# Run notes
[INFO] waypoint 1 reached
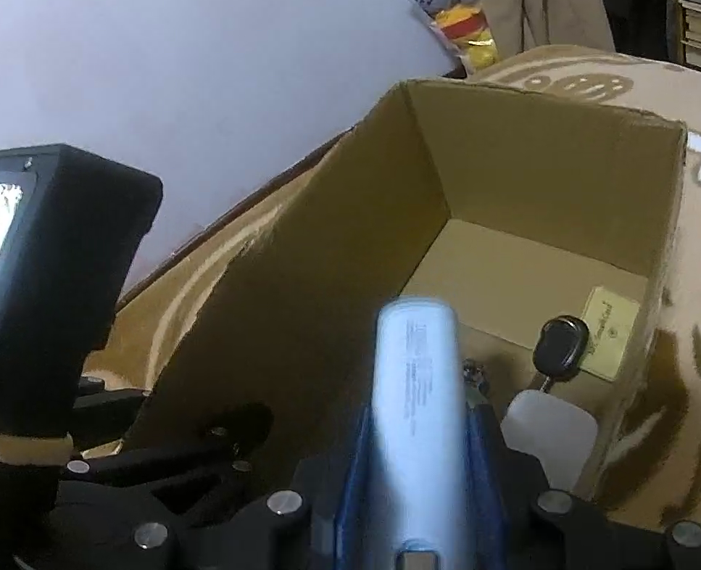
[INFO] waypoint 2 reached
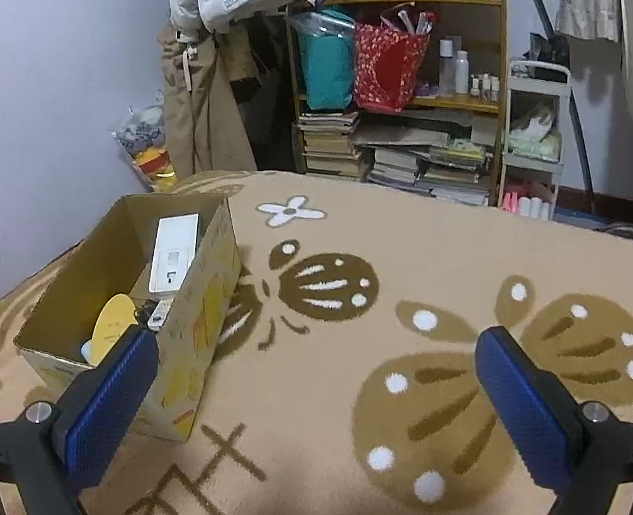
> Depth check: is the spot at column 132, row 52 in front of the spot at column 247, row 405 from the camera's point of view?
No.
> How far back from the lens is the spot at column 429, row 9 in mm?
About 914 mm.
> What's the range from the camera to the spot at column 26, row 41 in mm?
About 854 mm.
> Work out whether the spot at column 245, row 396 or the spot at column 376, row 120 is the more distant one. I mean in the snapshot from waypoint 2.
The spot at column 376, row 120.
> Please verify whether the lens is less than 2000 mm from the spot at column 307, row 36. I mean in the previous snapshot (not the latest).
Yes.
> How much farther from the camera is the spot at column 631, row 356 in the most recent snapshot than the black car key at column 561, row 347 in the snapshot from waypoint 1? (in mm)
109 mm.
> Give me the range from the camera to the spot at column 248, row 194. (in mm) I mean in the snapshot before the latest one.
About 1218 mm.
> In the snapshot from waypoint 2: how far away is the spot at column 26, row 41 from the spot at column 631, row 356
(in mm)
About 1604 mm.
